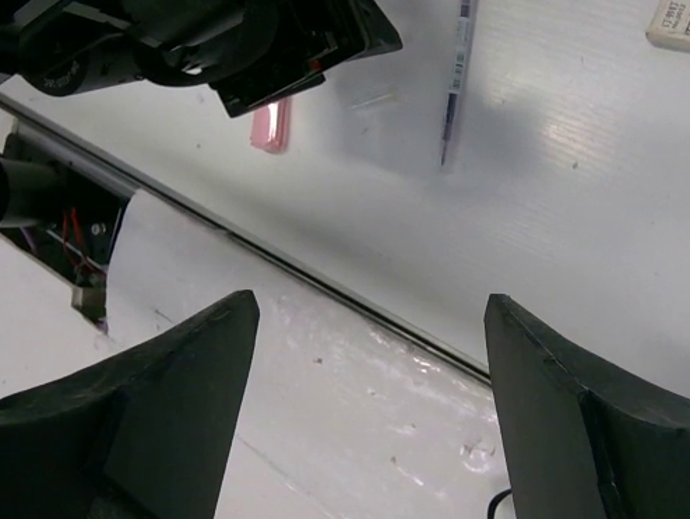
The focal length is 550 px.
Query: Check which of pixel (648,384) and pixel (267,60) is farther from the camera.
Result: pixel (267,60)
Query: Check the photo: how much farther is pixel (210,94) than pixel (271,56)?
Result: 181 millimetres more distance.
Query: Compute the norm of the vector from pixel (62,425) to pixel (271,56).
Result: Estimated: 244 millimetres.
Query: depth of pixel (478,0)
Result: Roughly 335 millimetres from the viewpoint.
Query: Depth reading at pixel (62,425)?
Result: Depth: 67 millimetres.
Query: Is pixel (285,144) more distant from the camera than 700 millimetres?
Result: no
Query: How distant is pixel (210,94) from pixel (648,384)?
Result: About 437 millimetres.
